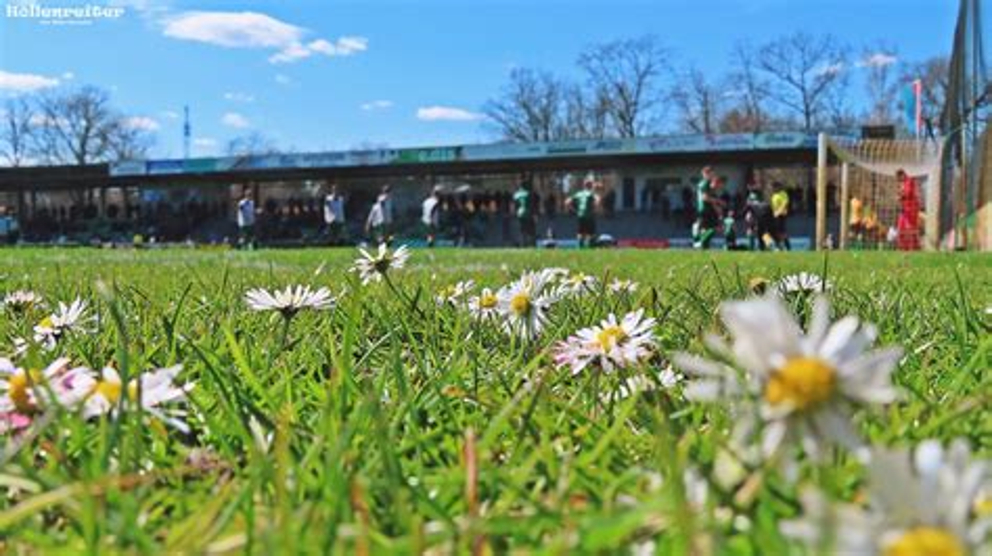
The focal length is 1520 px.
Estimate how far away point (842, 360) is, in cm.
15.9
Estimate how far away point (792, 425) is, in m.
0.16
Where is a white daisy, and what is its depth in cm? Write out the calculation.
Position in the image: (794, 375)
Endpoints: (677, 358), (894, 387)
Span in the image = sqrt((894 - 677)**2 + (387 - 358)**2) = 219 px
Actual span ~ 2.3 cm
Depth = focal length * actual span / span in the image = 1520 * 2.3 / 219 = 16.0 cm
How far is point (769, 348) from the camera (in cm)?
15.9
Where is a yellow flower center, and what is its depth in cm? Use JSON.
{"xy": [800, 383], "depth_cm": 15.9}
